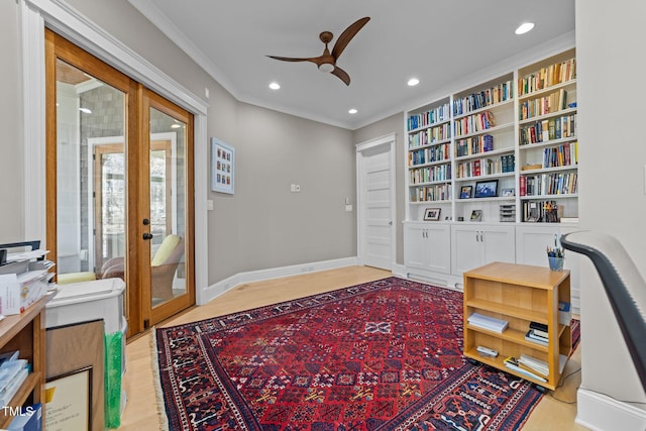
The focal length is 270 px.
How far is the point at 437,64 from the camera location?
10.8 ft

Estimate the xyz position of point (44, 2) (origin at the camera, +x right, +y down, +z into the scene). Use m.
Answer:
(-1.60, -1.23, 1.57)

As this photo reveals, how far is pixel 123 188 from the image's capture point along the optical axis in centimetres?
228

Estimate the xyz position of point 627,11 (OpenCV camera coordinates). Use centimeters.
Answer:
(132, -88, 118)

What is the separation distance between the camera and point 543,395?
1.50 meters

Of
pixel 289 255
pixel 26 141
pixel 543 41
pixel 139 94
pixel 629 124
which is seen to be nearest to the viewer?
pixel 629 124

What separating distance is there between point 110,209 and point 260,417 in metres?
1.94

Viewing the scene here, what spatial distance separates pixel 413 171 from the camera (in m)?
4.42

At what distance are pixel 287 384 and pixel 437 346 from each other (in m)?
1.16

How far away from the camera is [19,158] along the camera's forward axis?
1473 mm

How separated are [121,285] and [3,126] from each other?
3.27 ft

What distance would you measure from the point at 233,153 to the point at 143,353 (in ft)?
8.30

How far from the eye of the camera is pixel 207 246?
10.5 ft

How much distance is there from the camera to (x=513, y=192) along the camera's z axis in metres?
3.30

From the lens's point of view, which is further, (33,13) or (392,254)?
(392,254)

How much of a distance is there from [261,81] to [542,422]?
4.04m

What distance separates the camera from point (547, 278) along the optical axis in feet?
5.40

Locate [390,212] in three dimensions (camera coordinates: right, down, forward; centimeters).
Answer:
(119, -5, 482)

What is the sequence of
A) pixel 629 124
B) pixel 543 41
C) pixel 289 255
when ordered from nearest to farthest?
pixel 629 124
pixel 543 41
pixel 289 255

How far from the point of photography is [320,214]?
4.91 meters

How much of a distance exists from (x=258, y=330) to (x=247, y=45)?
2.85m

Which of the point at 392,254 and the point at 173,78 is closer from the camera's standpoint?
the point at 173,78

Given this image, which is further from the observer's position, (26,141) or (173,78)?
(173,78)
